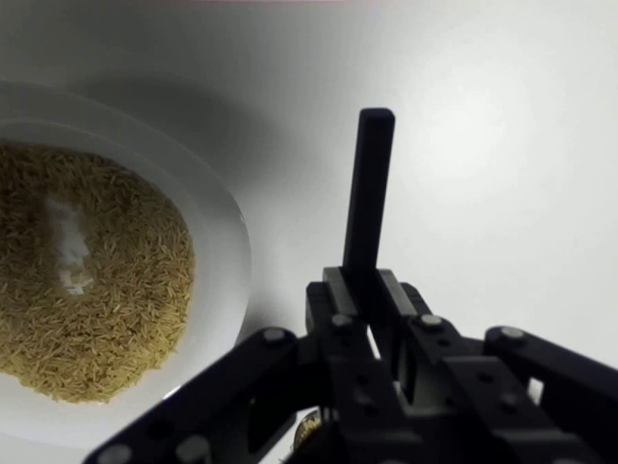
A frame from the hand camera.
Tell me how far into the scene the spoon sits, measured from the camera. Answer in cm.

About 15.8 cm

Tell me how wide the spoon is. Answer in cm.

About 1.1 cm

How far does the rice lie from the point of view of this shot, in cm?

About 30.9 cm

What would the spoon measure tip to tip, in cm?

About 5.4 cm

